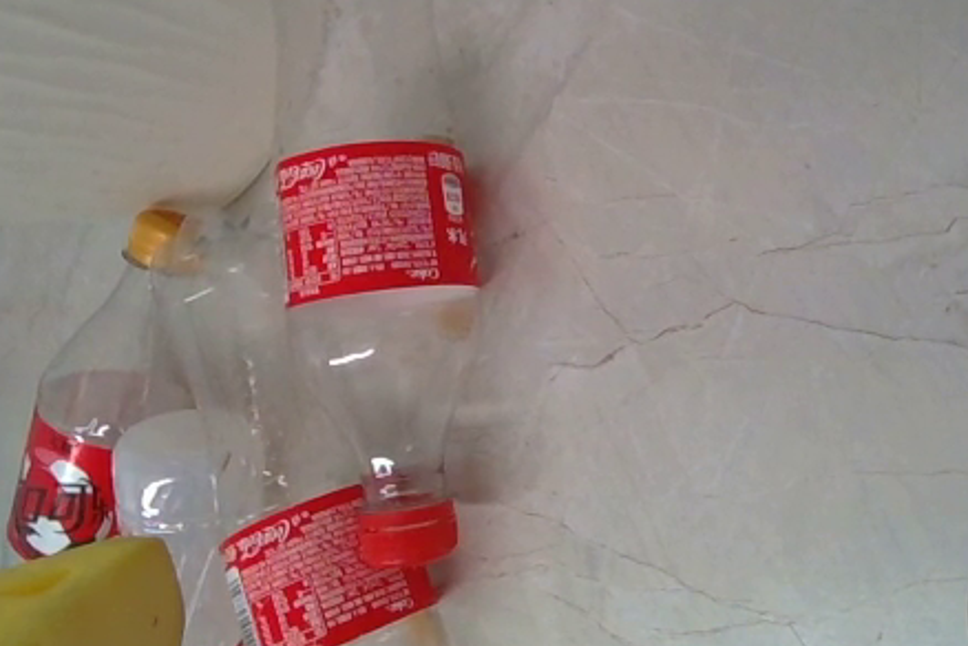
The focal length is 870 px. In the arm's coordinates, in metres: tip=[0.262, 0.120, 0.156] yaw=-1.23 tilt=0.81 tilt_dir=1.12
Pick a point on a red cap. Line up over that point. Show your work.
Red cap: at (401, 536)
Going straight down, the gripper lands at: (934, 436)
Offset right in the image: about -0.145 m
Offset up in the image: about -0.035 m
Image right, in the arm's axes = (cos(yaw), sin(yaw)) = (cos(-1.23), sin(-1.23)) = (0.334, -0.942)
Image up, in the arm's axes = (-sin(yaw), cos(yaw)) = (0.942, 0.334)
Move = offset right * image right + offset up * image up = -0.145 * (0.334, -0.942) + (-0.035) * (0.942, 0.334) = (-0.081, 0.125) m
Goal = tip + move = (0.262, 0.120) + (-0.081, 0.125) = (0.181, 0.245) m
Distance to move = sqrt((-0.081)^2 + 0.125^2) = 0.149 m
Lined up before the move (within 0.02 m)? 0.149 >= 0.02, so no
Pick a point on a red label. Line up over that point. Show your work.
Red label: at (376, 217)
Going straight down, the gripper lands at: (934, 436)
Offset right in the image: about -0.144 m
Offset up in the image: about 0.062 m
Image right, in the arm's axes = (cos(yaw), sin(yaw)) = (cos(-1.23), sin(-1.23)) = (0.334, -0.942)
Image up, in the arm's axes = (-sin(yaw), cos(yaw)) = (0.942, 0.334)
Move = offset right * image right + offset up * image up = -0.144 * (0.334, -0.942) + 0.062 * (0.942, 0.334) = (0.010, 0.156) m
Goal = tip + move = (0.262, 0.120) + (0.010, 0.156) = (0.272, 0.276) m
Distance to move = sqrt(0.010^2 + 0.156^2) = 0.156 m
Lined up before the move (within 0.02 m)? 0.156 >= 0.02, so no
